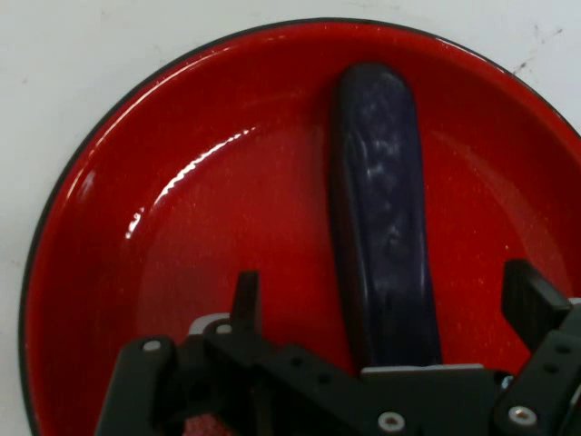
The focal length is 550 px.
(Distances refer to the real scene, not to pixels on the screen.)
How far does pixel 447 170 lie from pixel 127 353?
179mm

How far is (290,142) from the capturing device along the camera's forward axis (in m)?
0.259

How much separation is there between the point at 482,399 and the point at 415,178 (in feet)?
0.392

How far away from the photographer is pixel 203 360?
13.2 centimetres

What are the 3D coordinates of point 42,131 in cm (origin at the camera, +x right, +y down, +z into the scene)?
(-11.8, -4.1, 26.2)

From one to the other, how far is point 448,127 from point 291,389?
0.182 metres

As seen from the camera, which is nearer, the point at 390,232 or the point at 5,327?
the point at 390,232

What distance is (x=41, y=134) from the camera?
262mm

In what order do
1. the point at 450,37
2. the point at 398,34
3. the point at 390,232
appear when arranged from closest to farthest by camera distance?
the point at 390,232, the point at 398,34, the point at 450,37

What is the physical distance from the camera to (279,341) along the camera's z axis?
0.238 metres

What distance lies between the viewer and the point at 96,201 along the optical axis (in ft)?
0.755

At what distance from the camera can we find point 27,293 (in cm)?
20.9

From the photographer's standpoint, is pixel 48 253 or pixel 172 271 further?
pixel 172 271

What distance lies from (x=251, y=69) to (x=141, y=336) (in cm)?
12.6

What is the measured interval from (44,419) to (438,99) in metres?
0.207

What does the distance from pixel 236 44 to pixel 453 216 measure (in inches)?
4.85

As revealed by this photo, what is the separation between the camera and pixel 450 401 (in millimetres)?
106

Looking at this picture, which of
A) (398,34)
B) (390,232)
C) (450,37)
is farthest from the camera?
(450,37)

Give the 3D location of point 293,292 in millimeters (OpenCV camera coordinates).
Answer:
(1, 34, 244)

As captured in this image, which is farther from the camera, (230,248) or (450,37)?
(450,37)

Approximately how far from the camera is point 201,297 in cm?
24.2

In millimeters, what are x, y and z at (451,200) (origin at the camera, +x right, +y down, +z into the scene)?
(74, -8, 253)

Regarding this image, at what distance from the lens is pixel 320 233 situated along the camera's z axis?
25.1 centimetres
